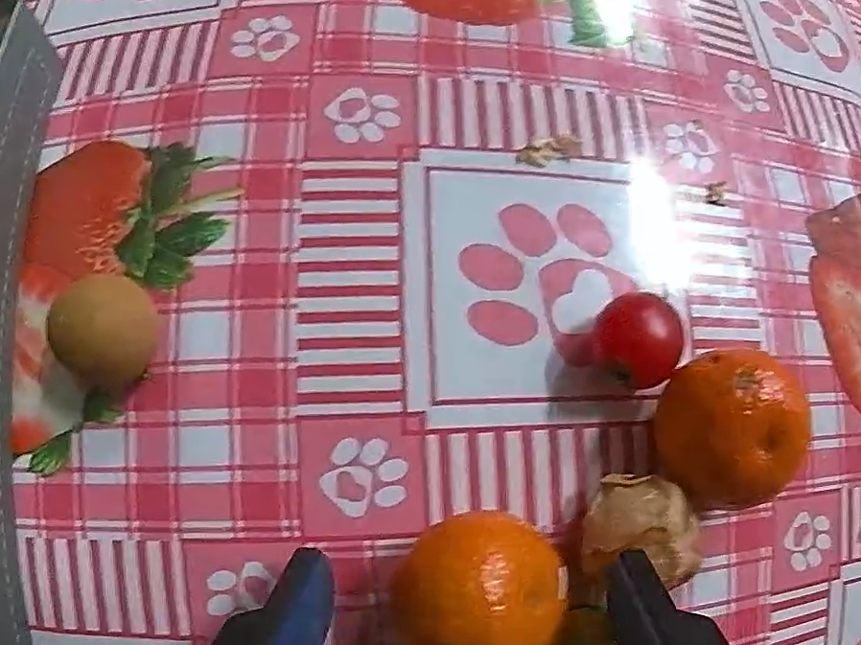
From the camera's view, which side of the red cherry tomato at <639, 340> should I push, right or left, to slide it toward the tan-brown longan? Right
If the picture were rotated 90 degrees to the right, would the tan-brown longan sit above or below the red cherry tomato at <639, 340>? Above
